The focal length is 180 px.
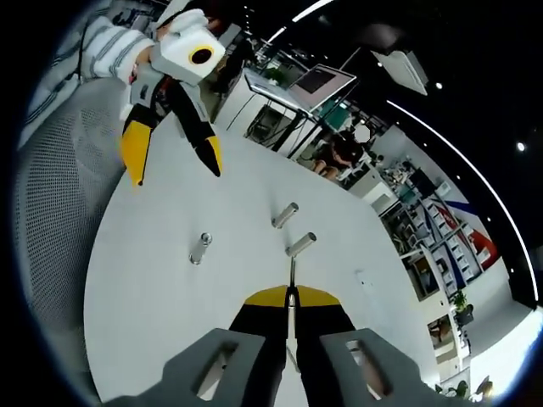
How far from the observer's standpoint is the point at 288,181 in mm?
543

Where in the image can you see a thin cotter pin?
[292,277]

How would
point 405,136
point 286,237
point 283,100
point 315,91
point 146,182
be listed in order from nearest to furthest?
point 146,182 < point 286,237 < point 283,100 < point 315,91 < point 405,136

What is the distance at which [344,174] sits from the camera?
2.29 meters

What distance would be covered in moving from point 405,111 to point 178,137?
16.726 feet

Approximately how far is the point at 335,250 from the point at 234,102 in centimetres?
184.8

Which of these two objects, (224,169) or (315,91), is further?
(315,91)

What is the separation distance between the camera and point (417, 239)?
3.77 m

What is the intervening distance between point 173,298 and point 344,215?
608mm

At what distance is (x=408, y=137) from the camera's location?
4565 millimetres

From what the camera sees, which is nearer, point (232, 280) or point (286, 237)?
point (232, 280)

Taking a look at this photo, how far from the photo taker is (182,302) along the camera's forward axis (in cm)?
17.1

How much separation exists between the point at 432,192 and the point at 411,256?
1864mm

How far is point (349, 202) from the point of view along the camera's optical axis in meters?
0.80

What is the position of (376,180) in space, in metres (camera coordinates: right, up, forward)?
(1.791, 0.528, 3.128)

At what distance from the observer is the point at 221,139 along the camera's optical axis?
464 millimetres

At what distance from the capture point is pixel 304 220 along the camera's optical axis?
1.507 ft

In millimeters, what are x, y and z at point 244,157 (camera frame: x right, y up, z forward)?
(-108, 139, 477)
